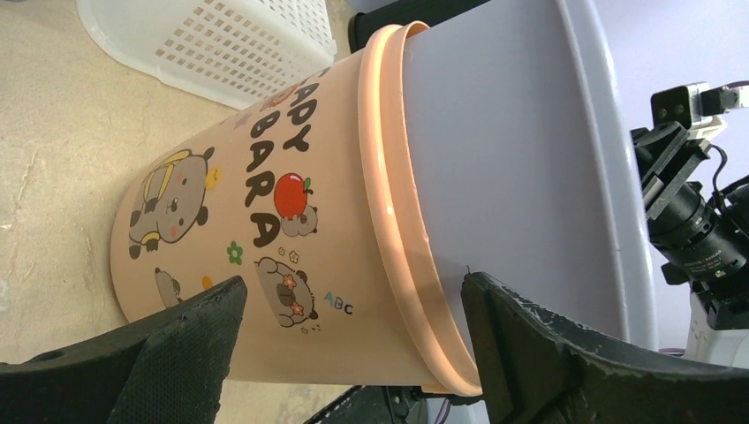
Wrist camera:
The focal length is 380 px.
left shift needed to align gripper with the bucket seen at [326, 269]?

yep

